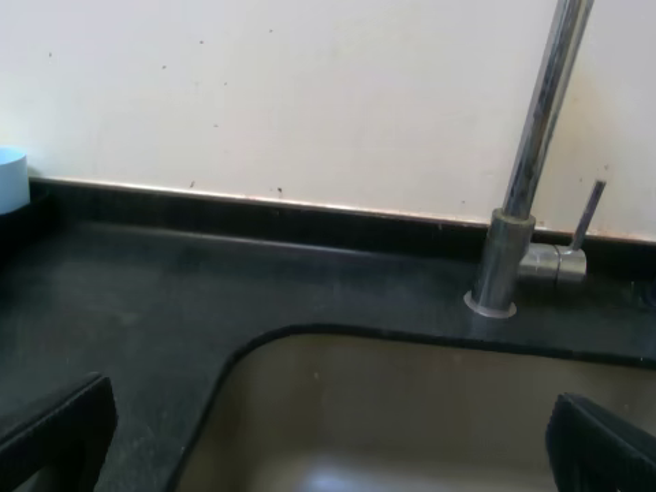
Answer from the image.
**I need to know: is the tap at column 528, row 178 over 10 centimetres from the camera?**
yes

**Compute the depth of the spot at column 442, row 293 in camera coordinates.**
41.0 centimetres

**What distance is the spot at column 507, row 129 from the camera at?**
43.7 centimetres

